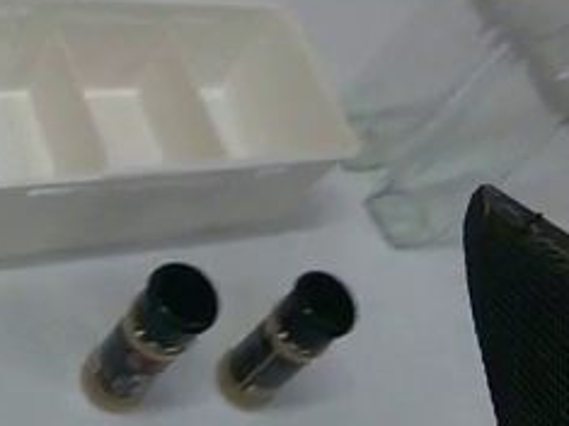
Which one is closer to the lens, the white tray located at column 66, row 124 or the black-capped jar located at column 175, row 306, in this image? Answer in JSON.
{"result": "black-capped jar"}
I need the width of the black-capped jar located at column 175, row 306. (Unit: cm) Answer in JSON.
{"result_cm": 3.2}
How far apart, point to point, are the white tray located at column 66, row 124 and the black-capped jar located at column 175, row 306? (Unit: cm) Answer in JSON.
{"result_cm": 18.4}
